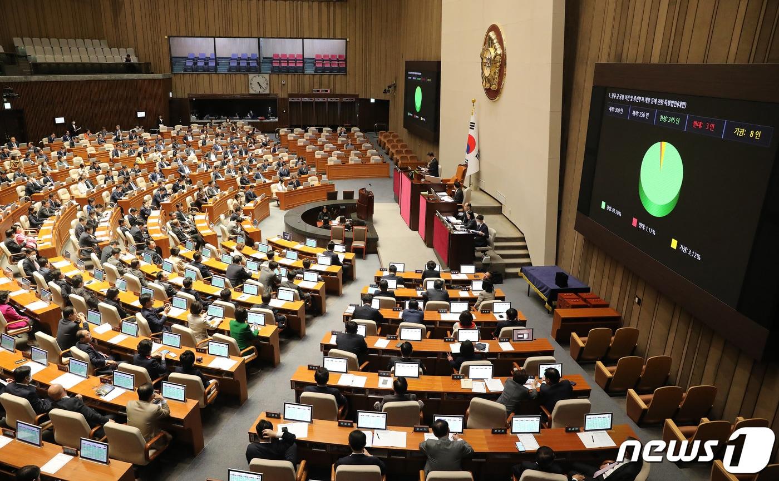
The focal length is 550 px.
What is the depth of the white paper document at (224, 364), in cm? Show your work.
Edges: (207, 365), (237, 361)
Real size ≈ 40.1 cm
Size in the image = √((237 − 207)² + (365 − 361)²) = 30 px
Distance = focal length × real size / size in the image = 550 × 40.1 / 30 = 735.2 cm
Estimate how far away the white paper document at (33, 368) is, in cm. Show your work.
Edges: (20, 365), (47, 367)
Real size ≈ 35.0 cm
Size in the image = √((47 − 20)² + (367 − 365)²) = 27 px
Distance = focal length × real size / size in the image = 550 × 35.0 / 27 = 713.0 cm
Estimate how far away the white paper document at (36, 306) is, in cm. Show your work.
Edges: (27, 309), (48, 303)
Real size ≈ 35.3 cm
Size in the image = √((48 − 27)² + (309 − 303)²) = 22 px
Distance = focal length × real size / size in the image = 550 × 35.3 / 22 = 882.5 cm
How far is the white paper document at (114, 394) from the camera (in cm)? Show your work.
Edges: (100, 397), (127, 389)
Real size ≈ 32.7 cm
Size in the image = √((127 − 100)² + (397 − 389)²) = 28 px
Distance = focal length × real size / size in the image = 550 × 32.7 / 28 = 642.3 cm
